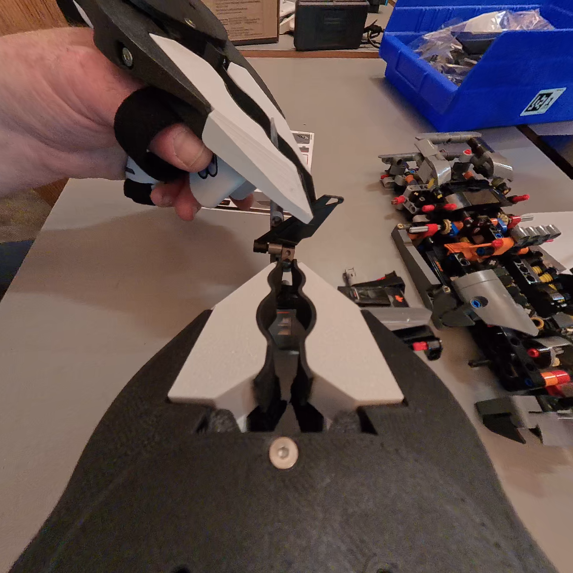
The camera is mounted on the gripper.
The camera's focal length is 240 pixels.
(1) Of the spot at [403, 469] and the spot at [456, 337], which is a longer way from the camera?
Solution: The spot at [456, 337].
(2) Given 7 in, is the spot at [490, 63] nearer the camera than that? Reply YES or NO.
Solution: NO.
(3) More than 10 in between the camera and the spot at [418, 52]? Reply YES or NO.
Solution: YES.
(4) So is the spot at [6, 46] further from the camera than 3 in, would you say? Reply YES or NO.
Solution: YES.
